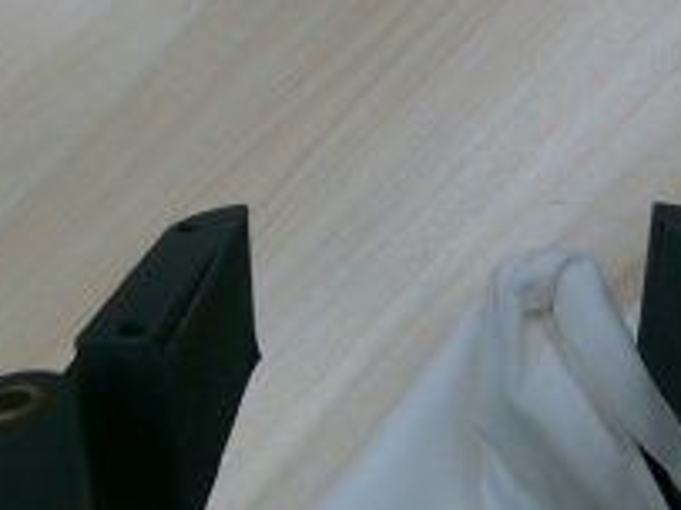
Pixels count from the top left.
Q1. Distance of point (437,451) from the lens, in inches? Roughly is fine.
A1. Its depth is about 7 in.

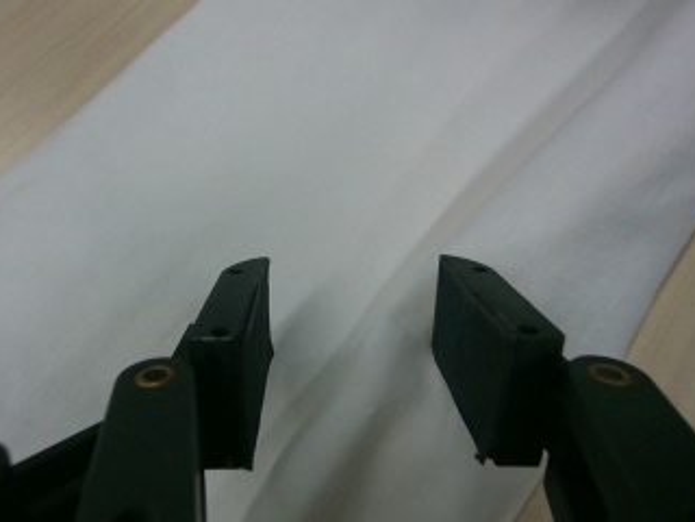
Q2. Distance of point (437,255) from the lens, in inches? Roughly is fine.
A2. Its depth is about 5 in.

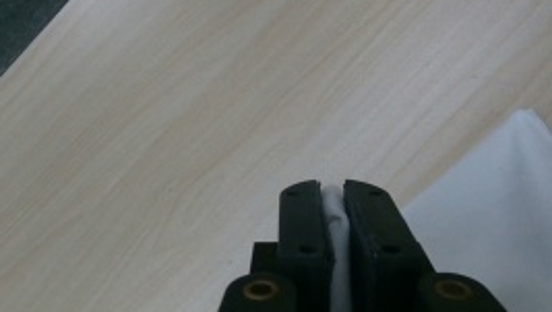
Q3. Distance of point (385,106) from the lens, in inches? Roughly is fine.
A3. Its depth is about 10 in.

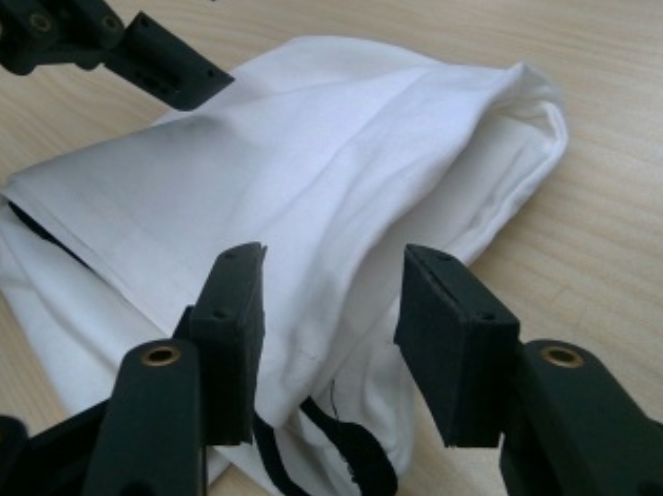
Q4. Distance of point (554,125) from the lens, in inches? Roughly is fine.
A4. Its depth is about 7 in.

